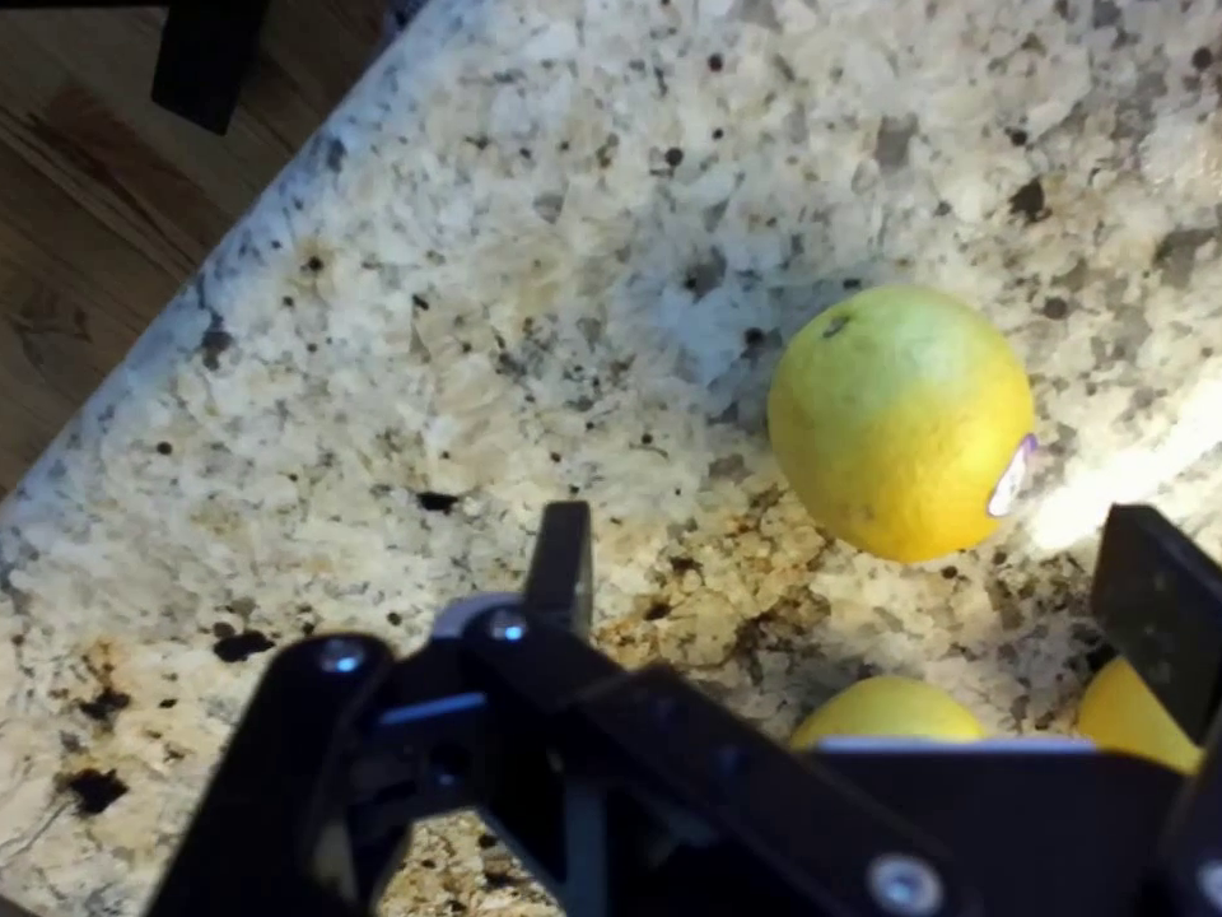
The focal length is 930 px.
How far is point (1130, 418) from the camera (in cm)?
24.4
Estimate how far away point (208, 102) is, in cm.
101.6
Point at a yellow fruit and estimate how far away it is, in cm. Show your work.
Position in the image: (903, 441)
Edge pixels: (780, 363), (1022, 478)
Span in the image = sqrt((1022 - 780)**2 + (478 - 363)**2) = 268 px
Physical span ~ 5.5 cm
Distance from the camera = focal length * physical span / span in the image = 930 * 5.5 / 268 = 19.1 cm
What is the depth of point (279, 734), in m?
0.094
